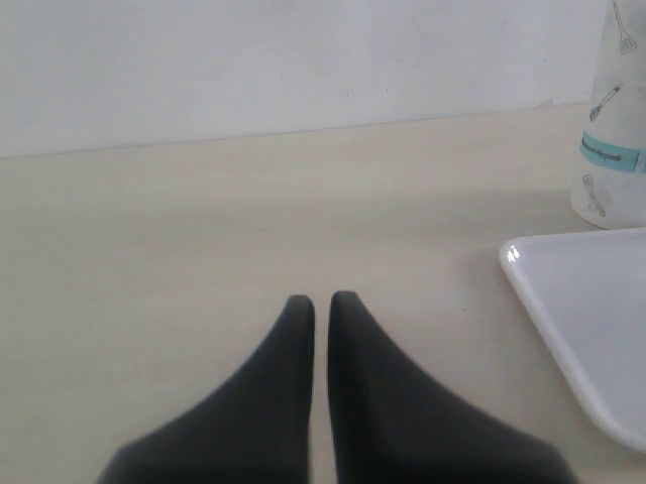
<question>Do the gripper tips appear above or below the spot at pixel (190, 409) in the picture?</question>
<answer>In the picture, the gripper tips are above the spot at pixel (190, 409).</answer>
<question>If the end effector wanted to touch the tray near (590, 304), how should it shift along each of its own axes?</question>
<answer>You'd move 188 millimetres right, 107 millimetres down and 209 millimetres forward.</answer>
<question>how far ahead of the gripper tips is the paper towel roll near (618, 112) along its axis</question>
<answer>Estimated 297 millimetres.</answer>
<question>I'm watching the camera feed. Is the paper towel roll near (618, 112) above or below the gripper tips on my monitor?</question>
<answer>The paper towel roll near (618, 112) appears above the gripper tips in the shot.</answer>
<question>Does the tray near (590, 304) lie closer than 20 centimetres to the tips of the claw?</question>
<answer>no</answer>
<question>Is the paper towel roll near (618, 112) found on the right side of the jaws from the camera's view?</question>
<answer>yes</answer>
